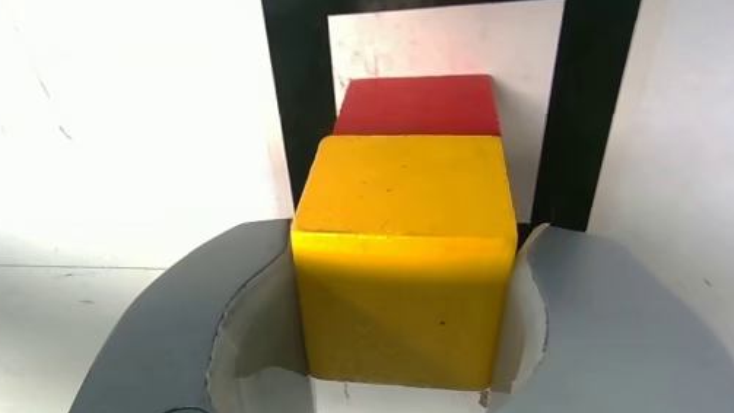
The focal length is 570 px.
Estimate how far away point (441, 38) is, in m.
0.15
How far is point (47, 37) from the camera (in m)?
0.17
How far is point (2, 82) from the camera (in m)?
0.19
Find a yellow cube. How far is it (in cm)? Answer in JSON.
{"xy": [403, 226], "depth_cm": 10.2}
